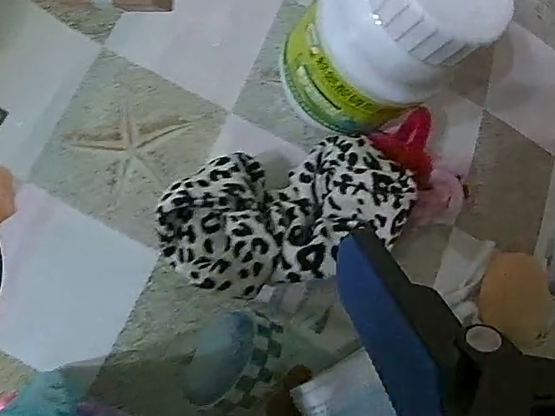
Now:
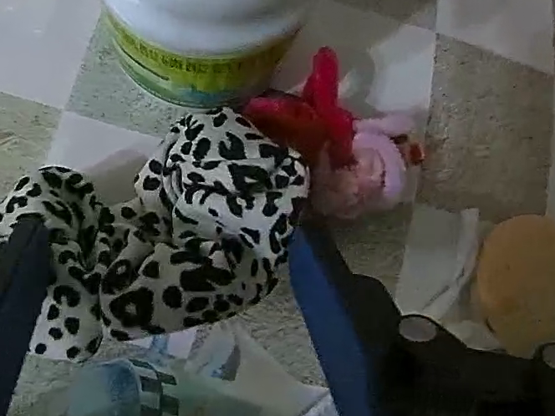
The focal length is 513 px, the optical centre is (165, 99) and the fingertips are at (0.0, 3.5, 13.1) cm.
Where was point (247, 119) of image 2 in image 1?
[375, 145]
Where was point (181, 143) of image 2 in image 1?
[337, 153]
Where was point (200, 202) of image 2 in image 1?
[352, 193]
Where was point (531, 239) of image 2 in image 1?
[524, 270]
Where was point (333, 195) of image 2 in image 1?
[419, 206]
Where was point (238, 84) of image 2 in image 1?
[376, 121]
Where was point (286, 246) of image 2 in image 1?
[398, 232]
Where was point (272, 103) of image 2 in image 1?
[386, 138]
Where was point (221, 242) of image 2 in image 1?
[361, 223]
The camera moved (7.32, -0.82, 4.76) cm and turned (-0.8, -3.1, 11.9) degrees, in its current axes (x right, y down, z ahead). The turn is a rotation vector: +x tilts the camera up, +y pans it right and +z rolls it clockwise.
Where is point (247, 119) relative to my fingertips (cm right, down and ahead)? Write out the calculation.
Match in image 1: (375, 145)
Lens distortion: too large to triangulate
Depth ≈ 15.0 cm
Right of the camera = (x - centre x) · depth / focal length = (247 - 165) · 15.0 / 513 = 2.4 cm
Down from the camera = (y - centre y) · depth / focal length = (119 - 99) · 15.0 / 513 = 0.6 cm
Offset = (right, down, depth) - fingertips = (2.4, 0.6, 15.0) - (0.0, 3.5, 13.1) = (2.4, -2.9, 1.9) cm
Is that point where the fingertips would close? no
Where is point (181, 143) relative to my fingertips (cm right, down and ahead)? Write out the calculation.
Match in image 1: (337, 153)
Lens distortion: small
With the camera's turn undone = (337, 153) rotated by (0.8, 3.1, -11.9) degrees = (375, 107)
Disparity in x = 375 - 181 = 194 px
Pixels from centre = 375 - 165 = 210 px
Depth = (focal length · move right - pixels from centre · move ahead) / disparity = (513 · 7.32 - 210 · 4.76) / 194 = (3755.16 - 999.6) / 194 = 2755.56 / 194 = 14.2 cm
Right of the camera = (x - centre x) · depth / focal length = (181 - 165) · 14.2 / 513 = 0.4 cm
Down from the camera = (y - centre y) · depth / focal length = (143 - 99) · 14.2 / 513 = 1.2 cm
Offset = (right, down, depth) - fingertips = (0.4, 1.2, 14.2) - (0.0, 3.5, 13.1) = (0.4, -2.3, 1.1) cm
Is that point where the fingertips would close? no
